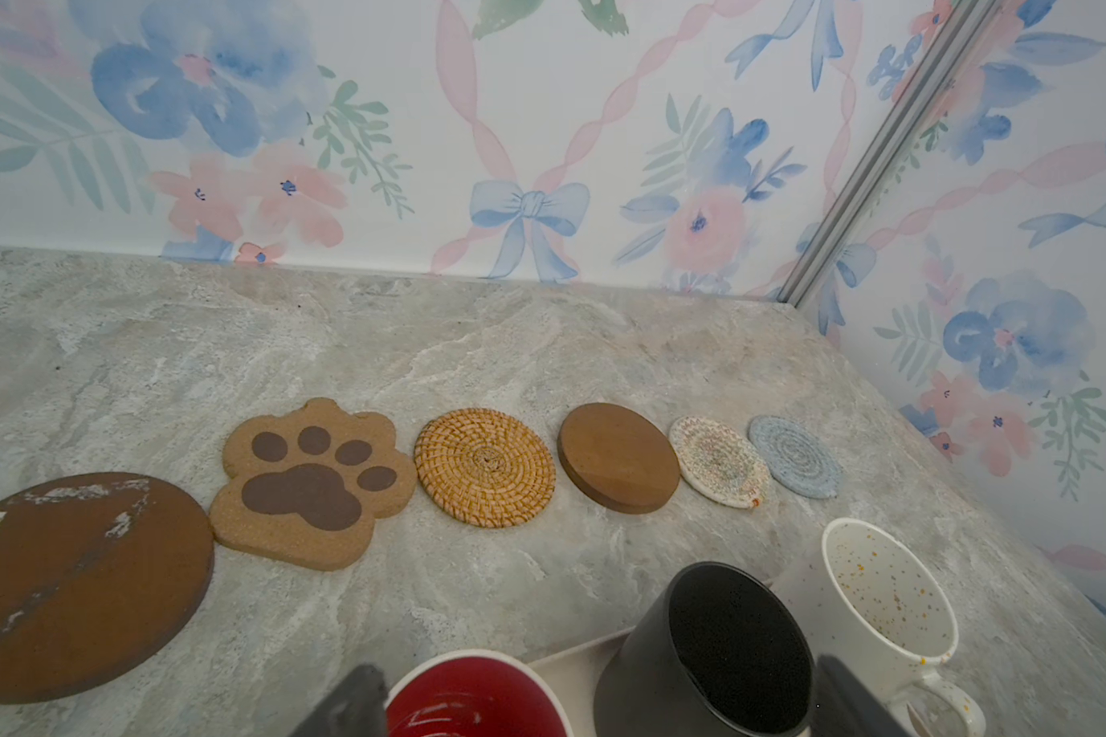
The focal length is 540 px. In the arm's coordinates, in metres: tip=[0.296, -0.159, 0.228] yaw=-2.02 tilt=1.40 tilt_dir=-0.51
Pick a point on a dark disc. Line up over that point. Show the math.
Dark disc: at (55, 584)
Going straight down, the gripper lands: below the image
Offset right in the image ≈ -0.192 m
Offset up in the image ≈ 0.108 m
Image right, in the arm's axes = (cos(yaw), sin(yaw)) = (cos(-2.02), sin(-2.02)) = (-0.434, -0.901)
Image up, in the arm's axes = (-sin(yaw), cos(yaw)) = (0.901, -0.434)
Move = offset right · image right + offset up · image up = -0.192 · (-0.434, -0.901) + 0.108 · (0.901, -0.434) = (0.181, 0.126) m
Target = tip + move = (0.296, -0.159) + (0.181, 0.126) = (0.477, -0.033) m
Distance to move = √(0.181² + 0.126²) = 0.221 m
Lined up to begin with (within 0.02 m)? 0.221 ≥ 0.02, so no
